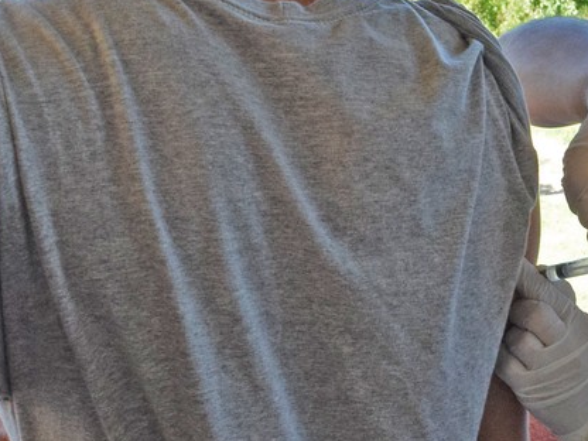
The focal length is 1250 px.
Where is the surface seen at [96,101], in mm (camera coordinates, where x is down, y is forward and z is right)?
(-84, 911, -137)

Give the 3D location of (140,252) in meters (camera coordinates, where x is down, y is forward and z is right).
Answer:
(0.02, 0.91, -0.11)

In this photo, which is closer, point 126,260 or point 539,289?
point 126,260

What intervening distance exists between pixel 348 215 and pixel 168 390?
19cm

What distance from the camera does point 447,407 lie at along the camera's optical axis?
1.04 meters

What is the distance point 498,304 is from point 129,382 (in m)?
0.34

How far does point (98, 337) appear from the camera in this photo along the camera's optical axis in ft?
3.05

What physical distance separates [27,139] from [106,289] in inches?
4.6

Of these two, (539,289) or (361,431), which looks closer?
(361,431)

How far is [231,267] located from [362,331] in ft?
0.41

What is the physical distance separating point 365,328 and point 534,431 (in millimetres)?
1698

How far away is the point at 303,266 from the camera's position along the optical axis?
3.16 feet

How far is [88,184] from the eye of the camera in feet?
2.97

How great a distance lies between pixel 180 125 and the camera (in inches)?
36.3

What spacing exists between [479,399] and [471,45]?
12.2 inches

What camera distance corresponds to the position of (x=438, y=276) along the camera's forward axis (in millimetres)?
1015

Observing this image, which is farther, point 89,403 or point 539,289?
point 539,289

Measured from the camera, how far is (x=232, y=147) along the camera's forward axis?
94 centimetres

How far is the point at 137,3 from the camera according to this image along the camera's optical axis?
3.14ft

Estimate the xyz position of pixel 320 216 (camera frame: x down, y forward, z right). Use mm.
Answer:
(-3, 975, 21)

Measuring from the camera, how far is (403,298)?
1.00 metres
